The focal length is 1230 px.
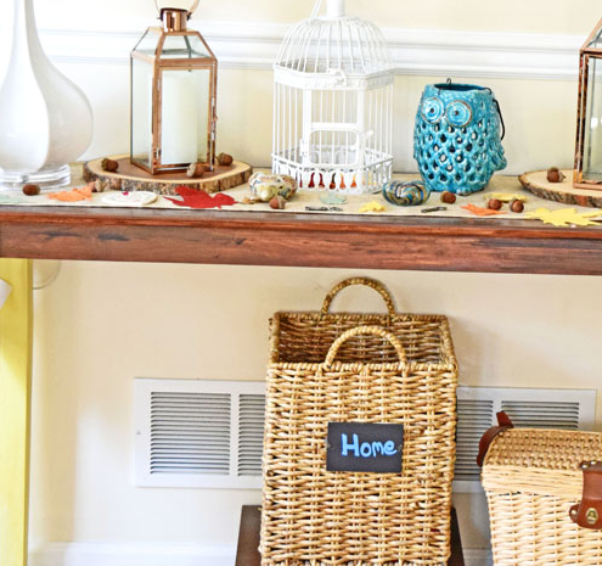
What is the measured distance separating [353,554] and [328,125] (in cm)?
75

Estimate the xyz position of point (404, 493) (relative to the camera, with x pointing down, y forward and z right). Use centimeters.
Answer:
(36, 212, 18)

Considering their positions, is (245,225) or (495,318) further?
(495,318)

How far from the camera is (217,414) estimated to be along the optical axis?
238cm

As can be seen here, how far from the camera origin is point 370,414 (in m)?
2.07

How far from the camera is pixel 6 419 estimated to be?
7.56 feet

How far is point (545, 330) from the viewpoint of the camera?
2325 millimetres

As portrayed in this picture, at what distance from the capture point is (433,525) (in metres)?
2.13

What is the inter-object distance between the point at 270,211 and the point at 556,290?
0.66m

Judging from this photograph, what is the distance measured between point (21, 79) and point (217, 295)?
0.57 meters

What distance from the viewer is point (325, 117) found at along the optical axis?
7.39 feet

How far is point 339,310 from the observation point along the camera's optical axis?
7.68ft

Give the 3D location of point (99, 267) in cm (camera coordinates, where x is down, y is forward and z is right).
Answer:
(-3, 233, -38)

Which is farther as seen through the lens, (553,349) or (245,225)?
(553,349)

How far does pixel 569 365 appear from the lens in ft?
7.67

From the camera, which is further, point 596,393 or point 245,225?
point 596,393

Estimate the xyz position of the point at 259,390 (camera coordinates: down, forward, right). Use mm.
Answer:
(205, 2356, -79)

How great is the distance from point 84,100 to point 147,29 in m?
0.16

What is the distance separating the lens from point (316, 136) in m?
2.26

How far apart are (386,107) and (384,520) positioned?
74 centimetres

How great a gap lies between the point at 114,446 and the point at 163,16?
85cm
